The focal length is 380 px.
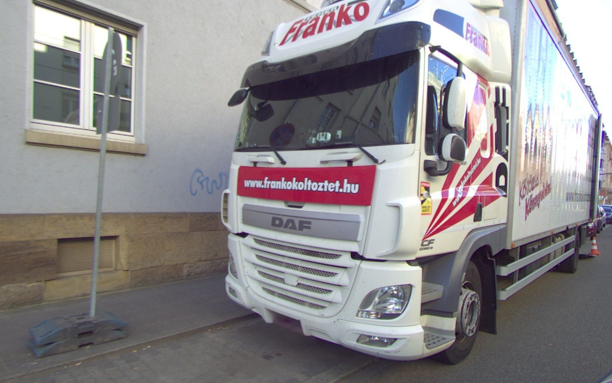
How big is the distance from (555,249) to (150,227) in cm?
721

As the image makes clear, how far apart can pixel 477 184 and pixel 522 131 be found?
4.02 ft

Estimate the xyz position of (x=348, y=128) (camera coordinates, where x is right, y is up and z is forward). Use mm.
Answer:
(350, 500, 3196)

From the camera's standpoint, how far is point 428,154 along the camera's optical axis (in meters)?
3.04

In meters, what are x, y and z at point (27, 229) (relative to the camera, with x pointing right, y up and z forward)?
(-3.44, -0.45, 4.60)

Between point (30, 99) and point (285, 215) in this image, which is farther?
point (30, 99)

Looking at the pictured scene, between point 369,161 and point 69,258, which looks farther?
point 69,258

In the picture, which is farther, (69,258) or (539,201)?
(539,201)

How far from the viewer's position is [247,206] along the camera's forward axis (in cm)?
396

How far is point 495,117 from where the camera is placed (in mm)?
4286

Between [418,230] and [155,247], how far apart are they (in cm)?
438

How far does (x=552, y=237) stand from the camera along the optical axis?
6.81 m

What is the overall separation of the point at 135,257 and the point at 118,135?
1.79 meters

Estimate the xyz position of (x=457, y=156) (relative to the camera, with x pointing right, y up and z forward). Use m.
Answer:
(1.21, 0.27, 3.11)

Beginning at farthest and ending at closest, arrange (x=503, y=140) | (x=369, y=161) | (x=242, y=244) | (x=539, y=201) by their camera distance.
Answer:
(x=539, y=201)
(x=503, y=140)
(x=242, y=244)
(x=369, y=161)

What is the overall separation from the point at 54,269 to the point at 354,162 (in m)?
4.17

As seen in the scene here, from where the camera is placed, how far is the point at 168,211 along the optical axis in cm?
602

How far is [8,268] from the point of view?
445 centimetres

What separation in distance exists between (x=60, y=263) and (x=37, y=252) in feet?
1.31

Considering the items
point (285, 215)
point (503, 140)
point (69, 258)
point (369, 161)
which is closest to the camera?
point (369, 161)

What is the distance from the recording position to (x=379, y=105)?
314 centimetres

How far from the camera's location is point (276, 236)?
3.69m

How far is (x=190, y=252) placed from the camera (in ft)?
20.8
